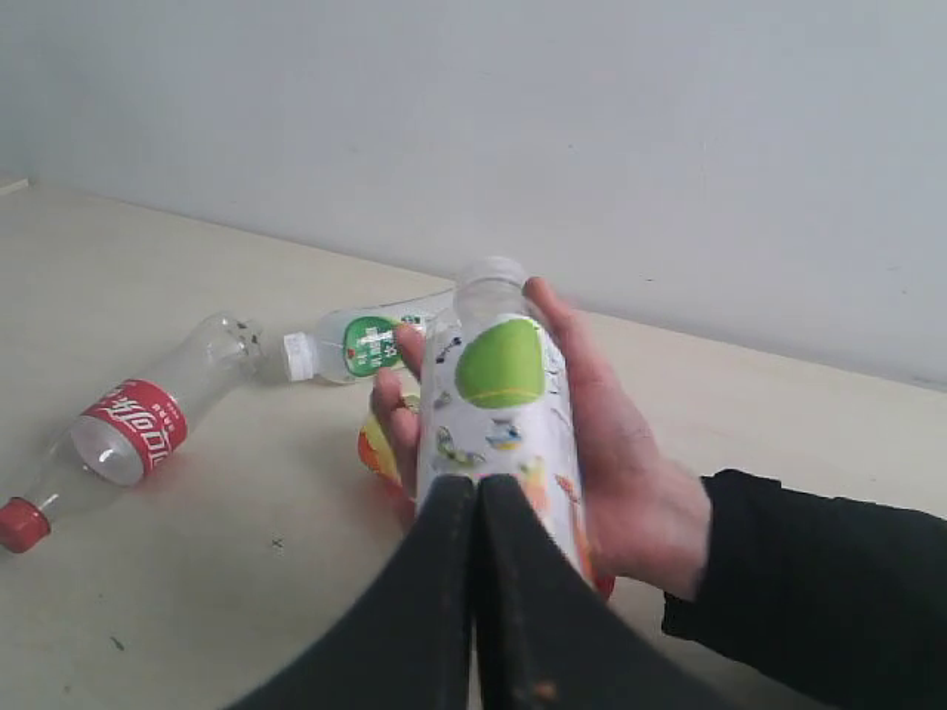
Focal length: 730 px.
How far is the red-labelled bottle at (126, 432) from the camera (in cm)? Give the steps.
Physical size ≈ 6.1 cm
Edges: (101, 400), (155, 468)
Size in pixels = √((155 - 101)² + (468 - 400)²) = 87 px
Depth = focal length · physical size / size in pixels = 730 · 6.1 / 87 = 51.2 cm
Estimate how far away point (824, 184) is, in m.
0.603
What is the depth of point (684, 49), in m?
0.586
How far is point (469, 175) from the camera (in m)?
0.724
